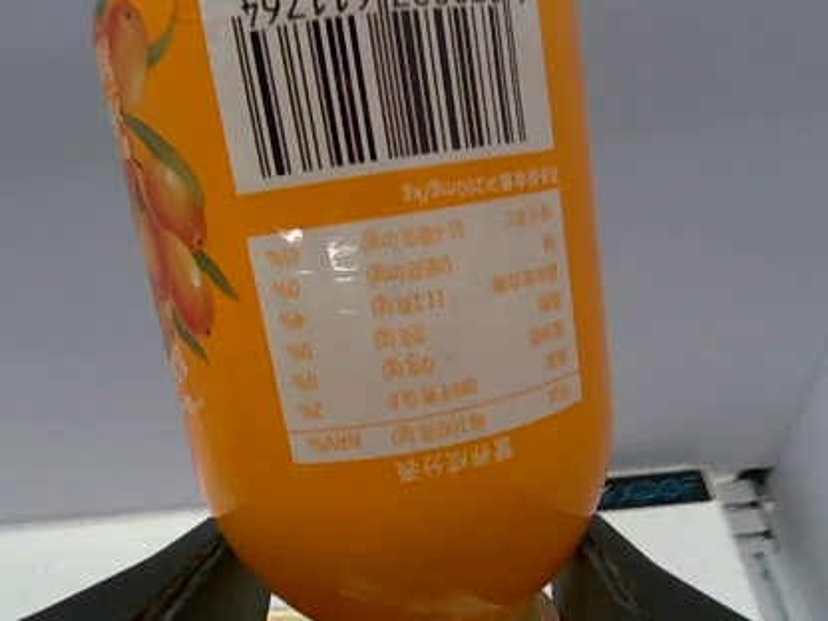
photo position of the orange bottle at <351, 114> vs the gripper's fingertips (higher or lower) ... higher
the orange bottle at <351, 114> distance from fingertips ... 84 mm
